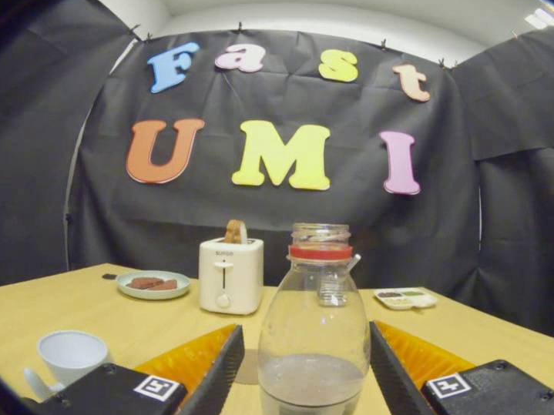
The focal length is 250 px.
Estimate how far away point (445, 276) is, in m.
0.933
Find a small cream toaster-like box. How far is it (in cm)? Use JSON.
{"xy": [231, 260], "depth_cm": 43.6}
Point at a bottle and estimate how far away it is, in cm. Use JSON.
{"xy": [313, 347], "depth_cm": 9.9}
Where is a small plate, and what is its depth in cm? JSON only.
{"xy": [152, 295], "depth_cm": 43.0}
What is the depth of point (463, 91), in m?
0.987
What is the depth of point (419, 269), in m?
0.913
